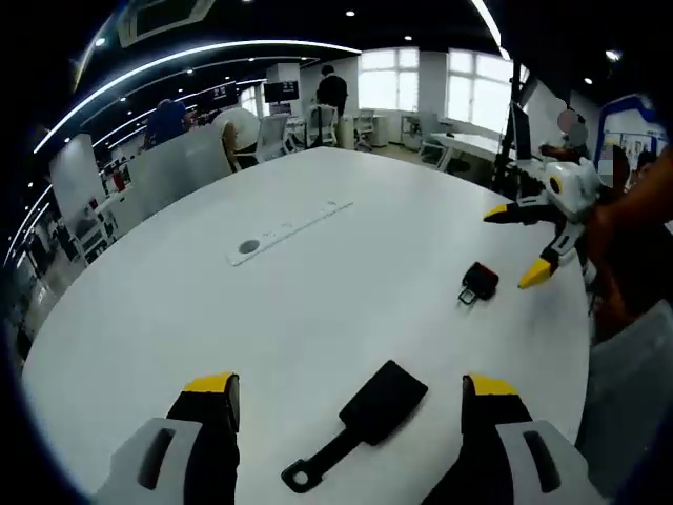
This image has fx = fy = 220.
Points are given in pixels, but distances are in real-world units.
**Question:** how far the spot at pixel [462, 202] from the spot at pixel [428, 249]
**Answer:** Approximately 26.7 cm.

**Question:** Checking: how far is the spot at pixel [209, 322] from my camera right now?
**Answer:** Approximately 25.9 cm.

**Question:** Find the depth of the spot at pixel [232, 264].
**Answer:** Approximately 34.8 cm.

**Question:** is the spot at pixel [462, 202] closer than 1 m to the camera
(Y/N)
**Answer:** Y.

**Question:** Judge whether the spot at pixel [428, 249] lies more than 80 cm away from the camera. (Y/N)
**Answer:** N.

